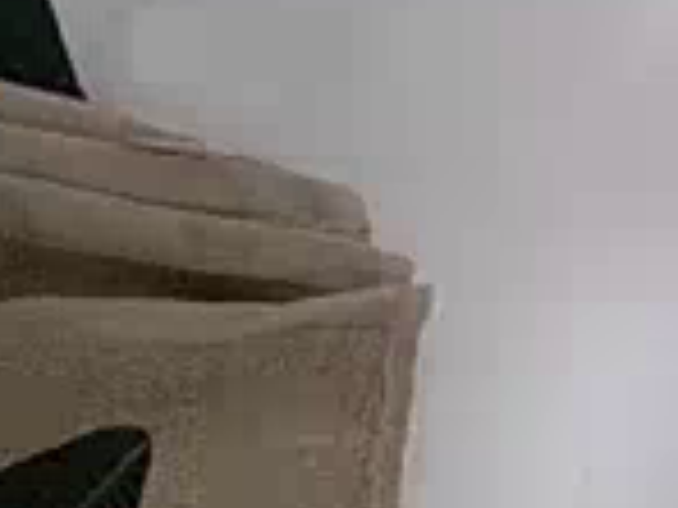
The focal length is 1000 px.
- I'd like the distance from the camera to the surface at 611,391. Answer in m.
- 0.387 m
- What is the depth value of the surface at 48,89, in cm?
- 28.7 cm
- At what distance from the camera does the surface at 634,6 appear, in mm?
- 481 mm
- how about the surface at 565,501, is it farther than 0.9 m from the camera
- no
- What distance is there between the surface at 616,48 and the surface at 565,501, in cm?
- 22.2 cm
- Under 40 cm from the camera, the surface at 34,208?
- yes
